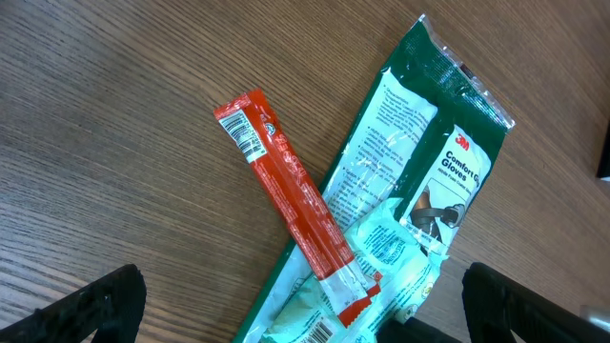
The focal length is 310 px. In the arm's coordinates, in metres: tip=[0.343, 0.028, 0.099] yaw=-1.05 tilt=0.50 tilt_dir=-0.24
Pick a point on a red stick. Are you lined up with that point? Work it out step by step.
Red stick: at (295, 206)
Spot straight below the gripper: (242, 207)
Error right in the image ≈ 0.029 m
Error up in the image ≈ 0.004 m
Image right, in the arm's axes = (cos(yaw), sin(yaw)) = (cos(-1.05), sin(-1.05)) = (0.498, -0.867)
Image up, in the arm's axes = (-sin(yaw), cos(yaw)) = (0.867, 0.498)
Move = error right × image right + error up × image up = 0.029 × (0.498, -0.867) + 0.004 × (0.867, 0.498) = (0.018, -0.023) m
Target = tip + move = (0.343, 0.028) + (0.018, -0.023) = (0.361, 0.005) m
Distance to move = √(0.018² + (-0.023)²) = 0.029 m
Lined up (within 0.02 m)? 0.029 ≥ 0.02, so no
